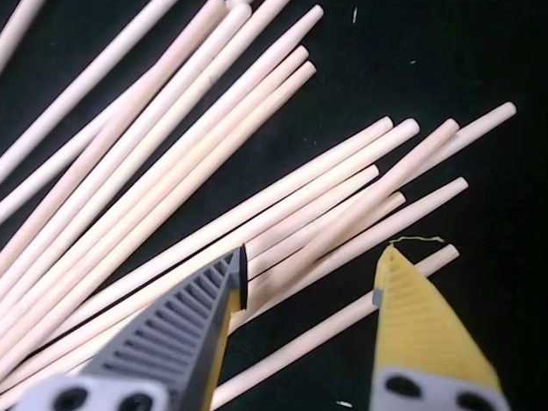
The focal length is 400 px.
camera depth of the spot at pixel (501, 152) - 12.9 centimeters
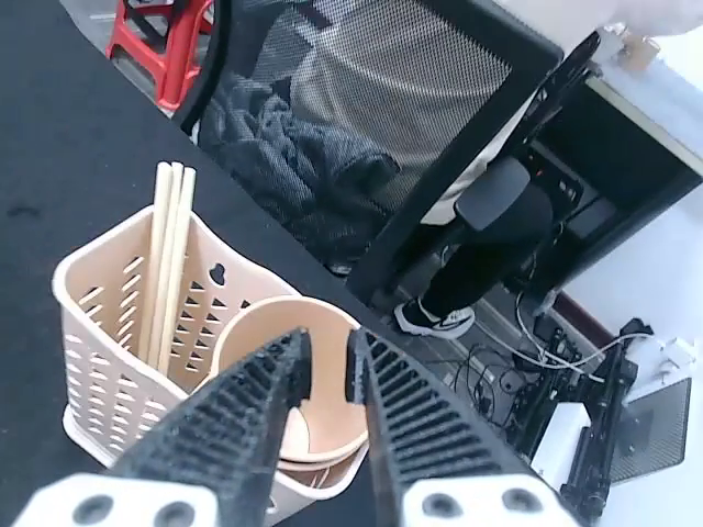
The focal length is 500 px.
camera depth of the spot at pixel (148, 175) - 45.0 centimeters
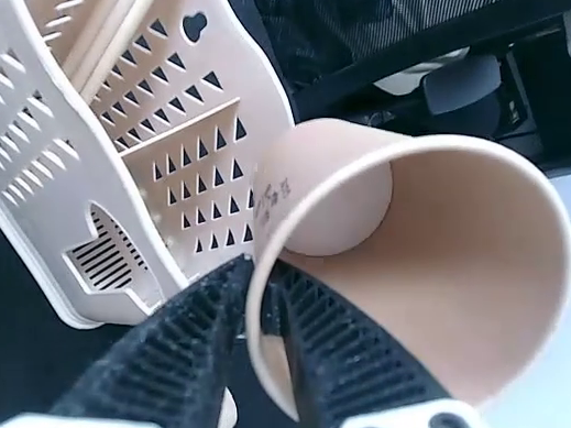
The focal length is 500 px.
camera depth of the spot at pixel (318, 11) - 61.8 centimeters
